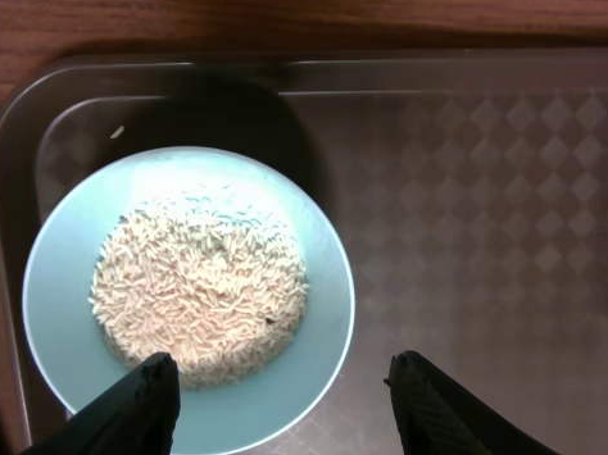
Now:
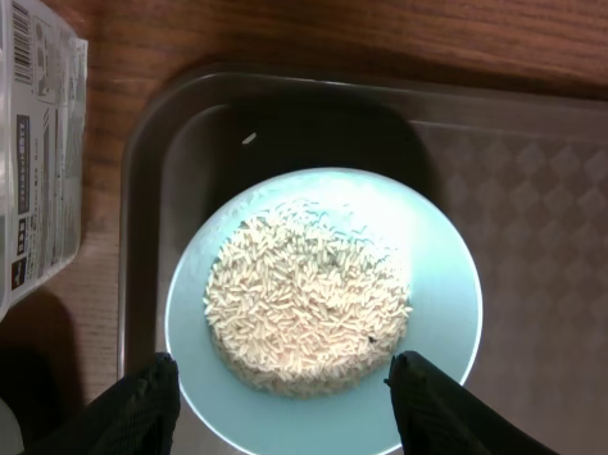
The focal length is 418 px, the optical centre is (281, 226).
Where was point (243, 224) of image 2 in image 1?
[122, 219]
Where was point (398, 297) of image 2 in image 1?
[293, 275]
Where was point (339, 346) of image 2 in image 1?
[235, 331]
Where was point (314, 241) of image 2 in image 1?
[198, 228]
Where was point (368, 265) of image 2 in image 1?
[258, 246]
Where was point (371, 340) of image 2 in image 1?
[269, 321]
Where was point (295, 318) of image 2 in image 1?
[182, 307]
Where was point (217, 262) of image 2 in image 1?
[100, 260]
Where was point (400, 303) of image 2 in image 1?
[296, 280]
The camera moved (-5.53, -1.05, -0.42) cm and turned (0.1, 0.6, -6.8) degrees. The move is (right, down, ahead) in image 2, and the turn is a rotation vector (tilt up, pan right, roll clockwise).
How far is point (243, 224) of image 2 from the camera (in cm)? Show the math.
In image 1: (122, 219)
Lens distortion: small
Corrected for the turn = (122, 219) rotated by (-0.1, -0.6, 6.8) degrees = (119, 201)
Parallax in x = 119 - 243 = -124 px
Pixels from centre = 119 - 281 = -162 px
Depth = (focal length * move right - pixels from centre * move ahead) / parallax = (418 * (-5.53) - (-162) * (-0.42)) / (-124) = (-2311.54 - 68.04) / (-124) = -2379.58 / (-124) = 19.2 cm
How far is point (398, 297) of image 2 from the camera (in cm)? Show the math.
In image 1: (293, 275)
Lens distortion: small
Corrected for the turn = (293, 275) rotated by (-0.1, -0.6, 6.8) degrees = (283, 277)
Parallax in x = 283 - 398 = -115 px
Pixels from centre = 283 - 281 = 2 px
Depth = (focal length * move right - pixels from centre * move ahead) / parallax = (418 * (-5.53) - 2 * (-0.42)) / (-115) = (-2311.54 - (-0.84)) / (-115) = -2310.7 / (-115) = 20.1 cm
